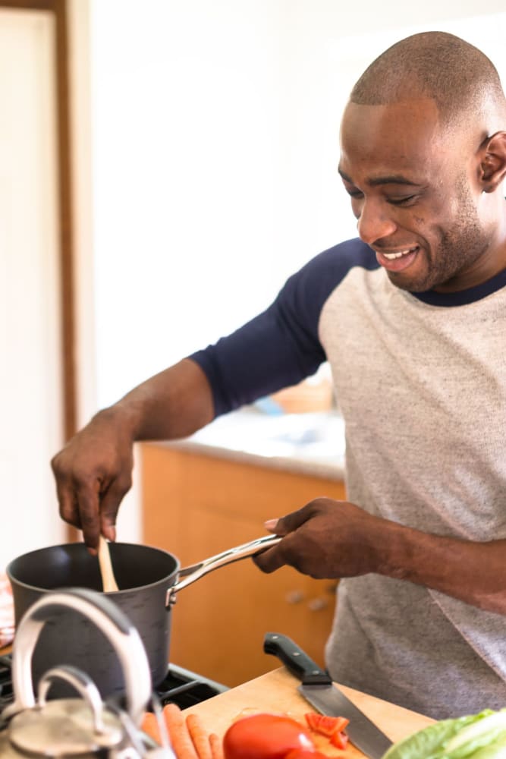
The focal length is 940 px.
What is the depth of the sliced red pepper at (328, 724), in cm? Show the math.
Endpoints: (304, 717), (347, 725)
True size ≈ 4.4 cm
Size in pixels = √((347 - 304)² + (725 - 717)²) = 44 px
Depth = focal length × true size / size in pixels = 940 × 4.4 / 44 = 94.0 cm
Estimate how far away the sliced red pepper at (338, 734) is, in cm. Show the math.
Endpoints: (341, 718), (337, 749)
True size ≈ 3.0 cm
Size in pixels = √((341 - 337)² + (749 - 718)²) = 31 px
Depth = focal length × true size / size in pixels = 940 × 3.0 / 31 = 91.0 cm
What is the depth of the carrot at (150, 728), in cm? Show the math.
Endpoints: (147, 712), (159, 745)
True size ≈ 3.2 cm
Size in pixels = √((159 - 147)² + (745 - 712)²) = 35 px
Depth = focal length × true size / size in pixels = 940 × 3.2 / 35 = 85.9 cm
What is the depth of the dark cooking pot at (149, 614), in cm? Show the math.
Endpoints: (20, 556), (276, 544)
True size ≈ 25.0 cm
Size in pixels = √((276 - 20)² + (556 - 544)²) = 256 px
Depth = focal length × true size / size in pixels = 940 × 25.0 / 256 = 91.8 cm
